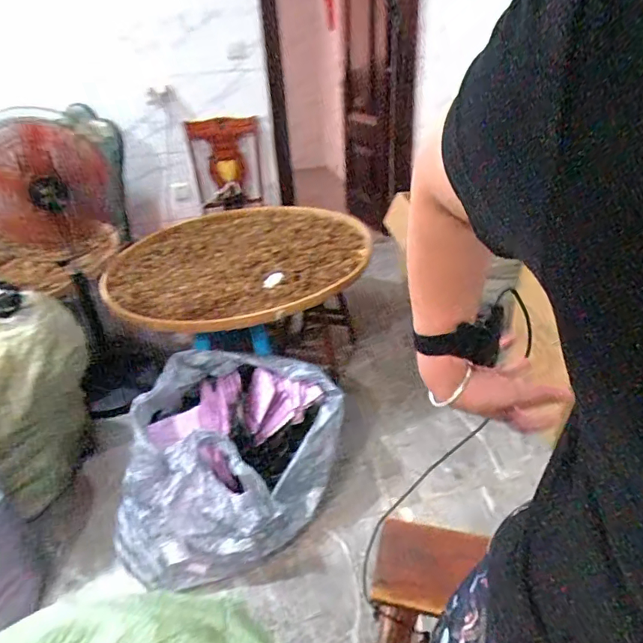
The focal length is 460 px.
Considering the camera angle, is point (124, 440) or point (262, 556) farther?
point (124, 440)

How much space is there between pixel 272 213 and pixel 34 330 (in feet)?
4.674

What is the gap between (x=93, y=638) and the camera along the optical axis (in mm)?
634

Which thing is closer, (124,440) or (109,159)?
(124,440)

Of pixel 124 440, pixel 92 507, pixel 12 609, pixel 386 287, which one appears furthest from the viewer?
pixel 386 287

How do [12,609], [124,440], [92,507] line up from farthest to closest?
[124,440] → [92,507] → [12,609]

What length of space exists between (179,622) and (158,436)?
2.665 feet

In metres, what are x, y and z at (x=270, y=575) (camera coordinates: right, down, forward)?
(-0.149, 0.736, 1.337)

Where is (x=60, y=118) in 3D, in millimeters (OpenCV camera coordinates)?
(-877, -681, 1548)

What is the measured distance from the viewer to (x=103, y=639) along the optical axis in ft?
2.069

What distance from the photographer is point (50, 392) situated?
147.9 centimetres

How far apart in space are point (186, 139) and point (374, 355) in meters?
1.623

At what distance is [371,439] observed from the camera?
5.694 ft

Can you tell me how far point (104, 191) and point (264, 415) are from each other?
4.575 feet

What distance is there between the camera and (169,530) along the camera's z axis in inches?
50.24

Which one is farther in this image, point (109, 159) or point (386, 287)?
point (386, 287)

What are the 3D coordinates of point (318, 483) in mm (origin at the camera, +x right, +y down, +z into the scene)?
(-8, 508, 1443)

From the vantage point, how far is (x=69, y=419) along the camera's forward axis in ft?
5.173

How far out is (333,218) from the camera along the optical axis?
7.803 ft

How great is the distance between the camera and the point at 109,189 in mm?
2178

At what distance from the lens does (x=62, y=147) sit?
167.9cm

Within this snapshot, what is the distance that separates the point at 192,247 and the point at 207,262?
21.2 centimetres

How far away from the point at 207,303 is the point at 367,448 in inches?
31.50
